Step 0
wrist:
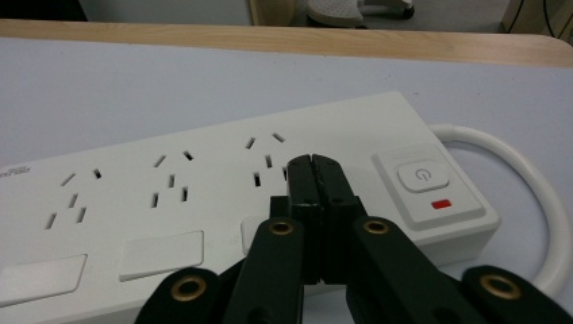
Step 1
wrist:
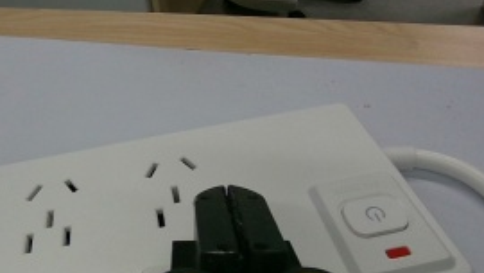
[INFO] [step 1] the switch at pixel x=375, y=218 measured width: 1.9 cm
